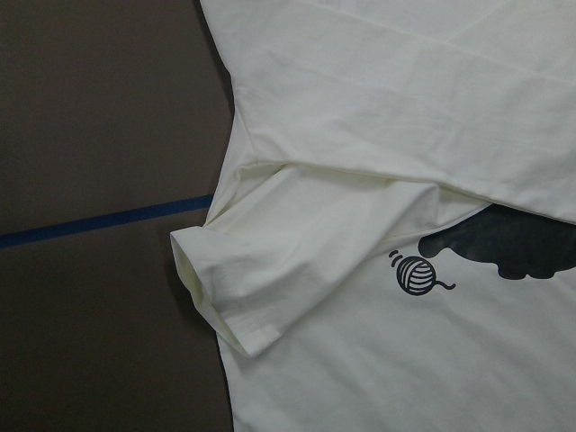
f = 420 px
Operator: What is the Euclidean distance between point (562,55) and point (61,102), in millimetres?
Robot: approximately 446 mm
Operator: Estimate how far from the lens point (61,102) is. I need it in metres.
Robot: approximately 0.345 m
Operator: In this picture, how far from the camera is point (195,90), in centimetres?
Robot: approximately 35.6 cm
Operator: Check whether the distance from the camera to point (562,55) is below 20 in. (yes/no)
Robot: yes
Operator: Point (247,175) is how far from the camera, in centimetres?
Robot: approximately 34.1 cm
